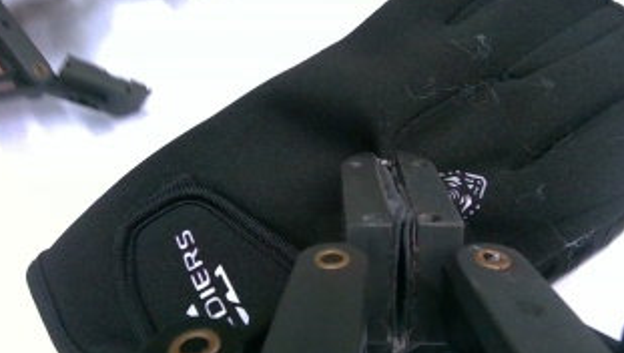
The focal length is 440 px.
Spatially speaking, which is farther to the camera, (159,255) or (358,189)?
(159,255)

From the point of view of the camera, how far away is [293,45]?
0.817 feet

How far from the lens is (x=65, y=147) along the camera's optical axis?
0.235 m

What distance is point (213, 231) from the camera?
15.5 cm

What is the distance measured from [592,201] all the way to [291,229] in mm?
111

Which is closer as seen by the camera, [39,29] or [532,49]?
[532,49]

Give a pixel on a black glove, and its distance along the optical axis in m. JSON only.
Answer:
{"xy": [324, 155], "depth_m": 0.168}

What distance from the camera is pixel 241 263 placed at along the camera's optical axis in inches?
5.82

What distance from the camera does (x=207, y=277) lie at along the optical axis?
5.82 inches

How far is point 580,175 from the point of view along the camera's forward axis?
0.506 ft

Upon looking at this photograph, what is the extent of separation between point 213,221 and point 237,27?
147 mm

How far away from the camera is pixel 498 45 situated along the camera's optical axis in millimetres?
175

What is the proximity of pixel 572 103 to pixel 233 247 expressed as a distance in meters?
0.139

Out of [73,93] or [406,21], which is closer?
[406,21]

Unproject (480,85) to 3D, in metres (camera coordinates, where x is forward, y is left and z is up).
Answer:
(0.174, -0.070, 0.038)

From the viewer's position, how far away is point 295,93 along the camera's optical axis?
0.169 meters

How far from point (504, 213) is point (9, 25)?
225mm

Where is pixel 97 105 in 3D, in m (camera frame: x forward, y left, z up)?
(0.224, 0.106, 0.036)
